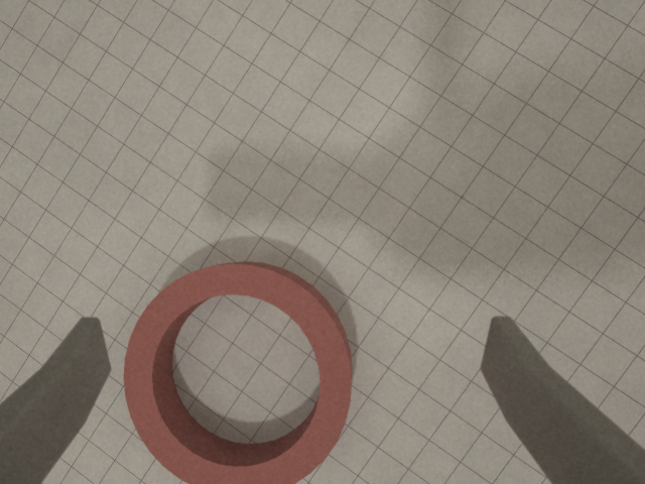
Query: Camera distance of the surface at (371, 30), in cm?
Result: roughly 23.0 cm
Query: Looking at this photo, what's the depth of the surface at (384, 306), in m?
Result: roughly 0.230 m
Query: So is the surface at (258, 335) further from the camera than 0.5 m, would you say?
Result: nope
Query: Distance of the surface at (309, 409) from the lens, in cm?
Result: roughly 23.3 cm
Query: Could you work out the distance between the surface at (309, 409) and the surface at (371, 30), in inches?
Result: roughly 7.2 in
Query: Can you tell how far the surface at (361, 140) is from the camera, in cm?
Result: roughly 23.1 cm
